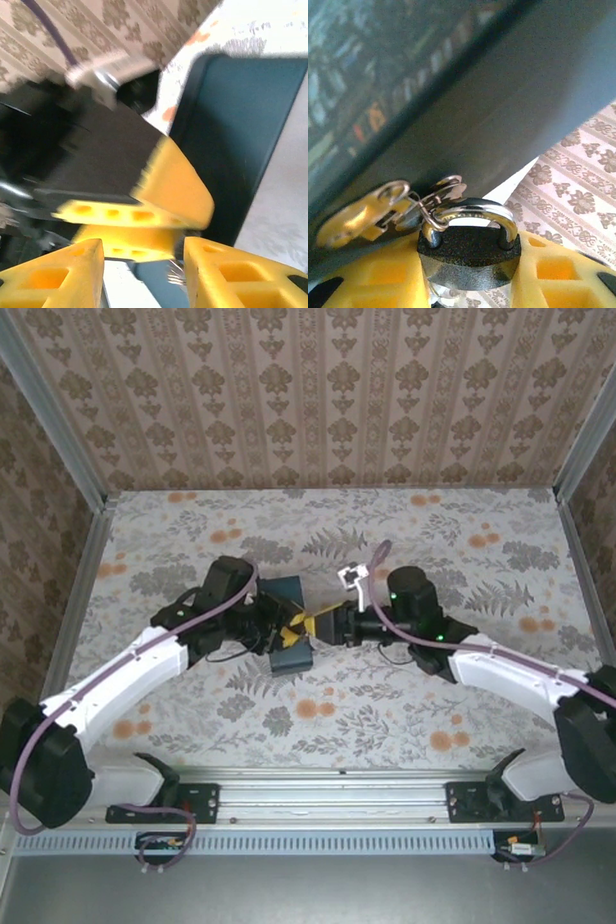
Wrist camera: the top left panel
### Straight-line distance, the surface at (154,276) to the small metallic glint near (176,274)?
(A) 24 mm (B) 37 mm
A

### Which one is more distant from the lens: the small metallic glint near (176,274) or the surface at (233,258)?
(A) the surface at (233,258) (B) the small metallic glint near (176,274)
B

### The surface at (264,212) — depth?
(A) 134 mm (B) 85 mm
A

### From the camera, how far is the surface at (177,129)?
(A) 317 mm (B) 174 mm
B

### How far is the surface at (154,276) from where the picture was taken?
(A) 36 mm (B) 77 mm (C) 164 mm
C

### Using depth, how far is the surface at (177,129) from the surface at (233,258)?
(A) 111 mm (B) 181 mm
A

